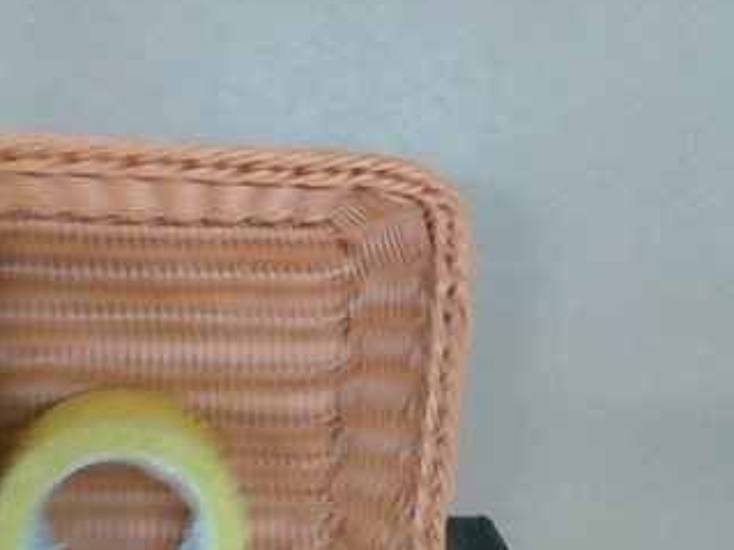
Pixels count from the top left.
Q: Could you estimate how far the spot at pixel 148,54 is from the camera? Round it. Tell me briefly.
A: Close to 39 cm.
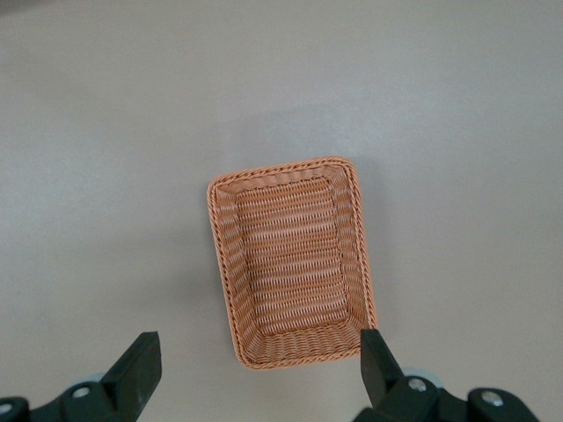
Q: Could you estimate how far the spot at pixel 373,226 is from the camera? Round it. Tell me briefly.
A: Close to 60 cm.
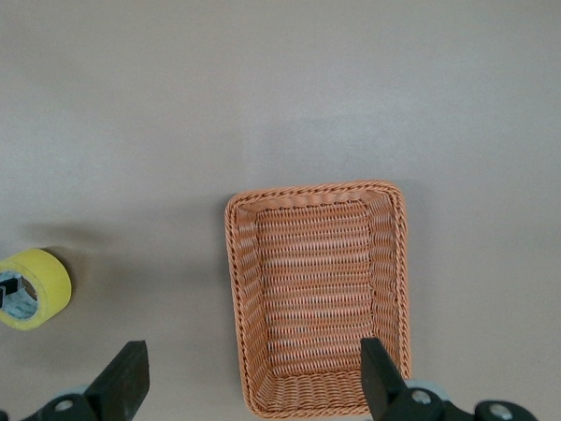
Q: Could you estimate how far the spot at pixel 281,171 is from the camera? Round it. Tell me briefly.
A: Close to 54 cm.
